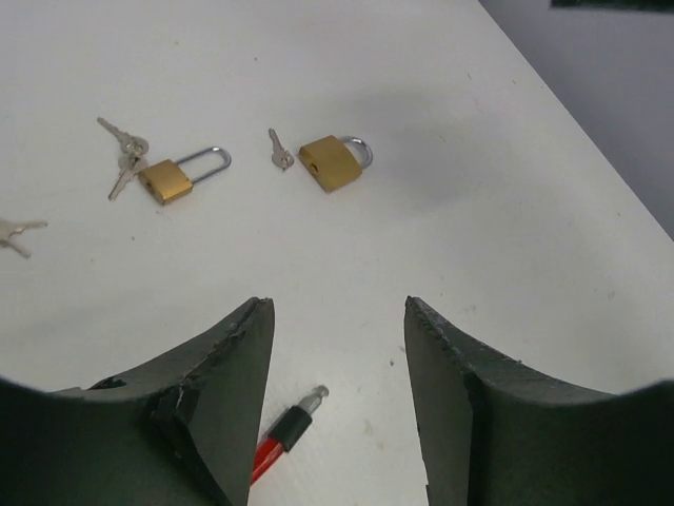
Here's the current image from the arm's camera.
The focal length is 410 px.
### Give your best guess for how wide the padlock at (326, 157) is. I need it in inches. Answer in JSON.
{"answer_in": 1.9}

### Where along the depth axis is the small silver key at (281, 158), counting from the camera? I need it in inches. Answer in JSON.
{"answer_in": 14.5}

